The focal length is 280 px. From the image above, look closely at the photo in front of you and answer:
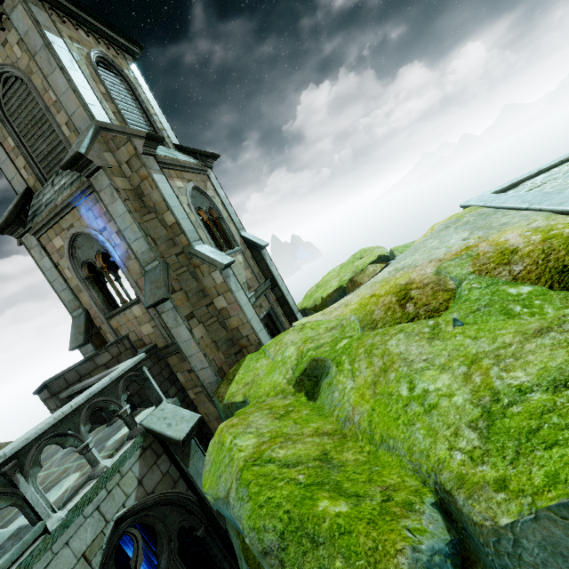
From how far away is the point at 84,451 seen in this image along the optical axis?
488 centimetres

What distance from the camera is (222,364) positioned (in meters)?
9.91

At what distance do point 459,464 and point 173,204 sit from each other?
32.8ft

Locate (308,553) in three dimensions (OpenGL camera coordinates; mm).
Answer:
(210, -2306, -2439)

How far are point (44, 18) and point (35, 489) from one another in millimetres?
13429

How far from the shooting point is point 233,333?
10336 millimetres

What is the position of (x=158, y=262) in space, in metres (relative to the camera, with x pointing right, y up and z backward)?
(-4.15, 0.72, -9.38)

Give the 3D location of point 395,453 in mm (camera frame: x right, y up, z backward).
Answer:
(1234, -1888, -3172)

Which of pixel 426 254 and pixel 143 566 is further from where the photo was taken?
pixel 143 566

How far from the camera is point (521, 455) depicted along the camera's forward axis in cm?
225

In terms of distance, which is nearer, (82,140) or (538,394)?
(538,394)

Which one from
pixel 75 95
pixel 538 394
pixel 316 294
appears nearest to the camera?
pixel 538 394

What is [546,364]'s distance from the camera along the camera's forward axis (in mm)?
2643

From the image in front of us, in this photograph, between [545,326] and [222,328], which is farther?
[222,328]

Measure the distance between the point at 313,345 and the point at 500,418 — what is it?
154 inches

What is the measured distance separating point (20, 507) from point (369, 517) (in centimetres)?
484

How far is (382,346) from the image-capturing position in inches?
172

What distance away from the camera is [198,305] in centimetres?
995

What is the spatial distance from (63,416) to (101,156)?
782 cm

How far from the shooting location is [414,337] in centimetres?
412

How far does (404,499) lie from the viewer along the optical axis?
8.65ft

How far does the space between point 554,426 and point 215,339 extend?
30.0 ft

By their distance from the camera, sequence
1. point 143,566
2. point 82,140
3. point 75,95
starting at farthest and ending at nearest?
point 75,95 → point 82,140 → point 143,566
